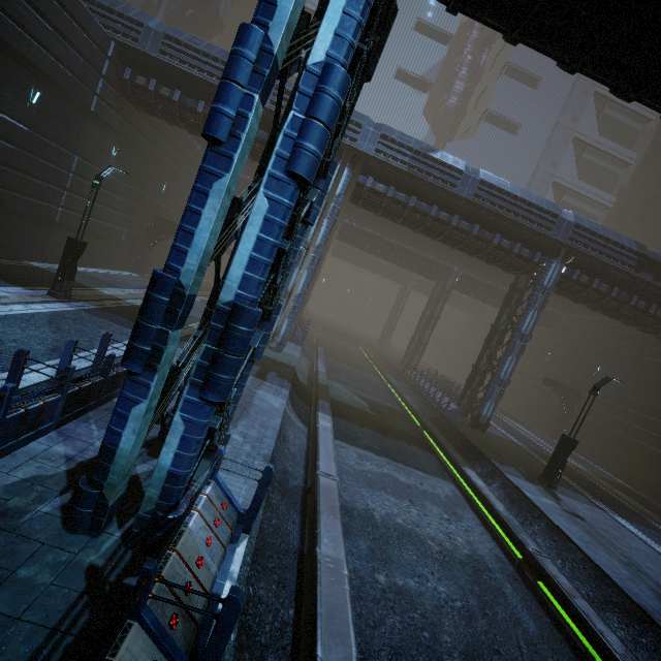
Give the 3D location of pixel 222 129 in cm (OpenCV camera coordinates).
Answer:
(-126, -235, 386)

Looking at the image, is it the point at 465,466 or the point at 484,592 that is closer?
the point at 484,592

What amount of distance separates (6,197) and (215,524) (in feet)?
59.2

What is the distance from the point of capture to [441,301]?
114ft

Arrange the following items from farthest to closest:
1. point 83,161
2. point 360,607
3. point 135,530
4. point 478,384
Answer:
point 478,384, point 83,161, point 360,607, point 135,530

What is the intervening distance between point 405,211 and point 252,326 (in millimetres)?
17060

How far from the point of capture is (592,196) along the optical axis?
144ft

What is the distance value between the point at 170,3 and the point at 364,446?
159ft

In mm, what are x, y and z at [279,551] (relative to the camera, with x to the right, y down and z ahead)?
(-1023, 4412, 6613)

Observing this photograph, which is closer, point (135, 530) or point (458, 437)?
point (135, 530)

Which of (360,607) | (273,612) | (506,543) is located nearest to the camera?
(273,612)

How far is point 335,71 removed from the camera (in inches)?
151

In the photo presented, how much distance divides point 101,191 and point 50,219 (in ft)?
12.5

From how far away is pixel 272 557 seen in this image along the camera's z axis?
20.7 feet

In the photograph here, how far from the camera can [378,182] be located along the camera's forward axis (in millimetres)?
18828

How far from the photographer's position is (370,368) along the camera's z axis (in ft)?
114

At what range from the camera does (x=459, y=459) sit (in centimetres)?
1503

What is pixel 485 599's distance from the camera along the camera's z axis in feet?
26.2

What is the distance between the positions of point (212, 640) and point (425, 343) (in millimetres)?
33791

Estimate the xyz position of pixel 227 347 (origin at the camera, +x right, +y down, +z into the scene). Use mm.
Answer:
(-1290, 214, 4148)

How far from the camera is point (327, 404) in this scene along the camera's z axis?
1512 centimetres

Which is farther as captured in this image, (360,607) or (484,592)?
(484,592)

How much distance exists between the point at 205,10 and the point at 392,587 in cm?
5362
